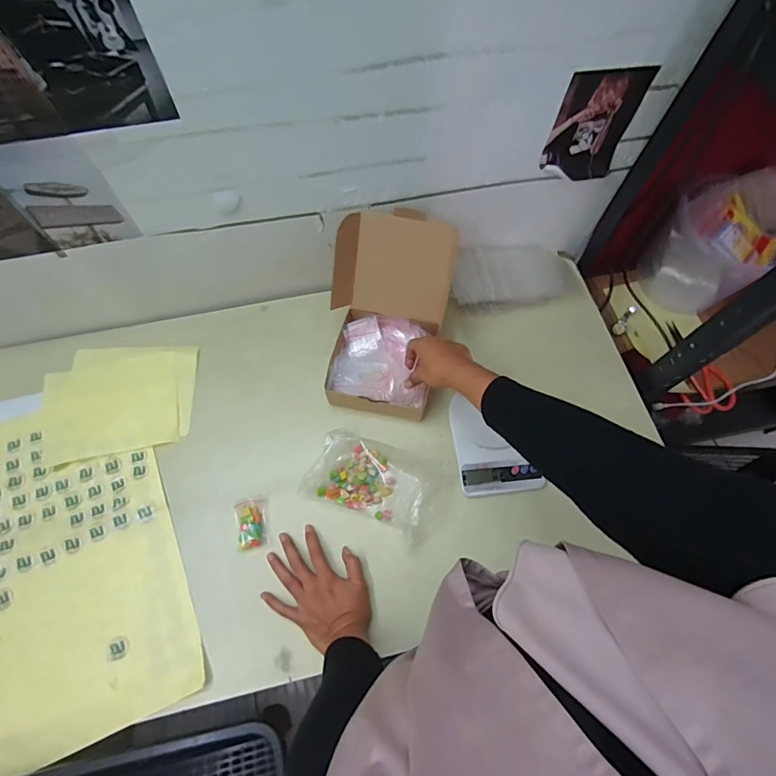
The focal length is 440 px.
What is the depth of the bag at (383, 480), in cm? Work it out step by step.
Opposite edges: (321, 450), (442, 508)
Physical size ≈ 20.0 cm
Size in the image = √((442 - 321)² + (508 - 450)²) = 134 px
Depth = focal length × physical size / size in the image = 440 × 20.0 / 134 = 65.7 cm
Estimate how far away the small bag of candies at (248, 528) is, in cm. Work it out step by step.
Opposite edges: (248, 498), (255, 548)
Physical size ≈ 7.5 cm
Size in the image = √((255 - 248)² + (548 - 498)²) = 50 px
Depth = focal length × physical size / size in the image = 440 × 7.5 / 50 = 66.0 cm
